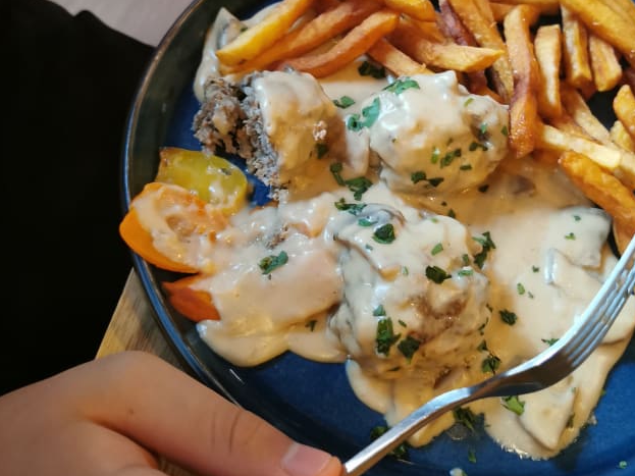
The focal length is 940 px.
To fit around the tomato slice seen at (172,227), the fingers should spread 1.4 inches.
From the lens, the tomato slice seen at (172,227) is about 15.5 inches away.
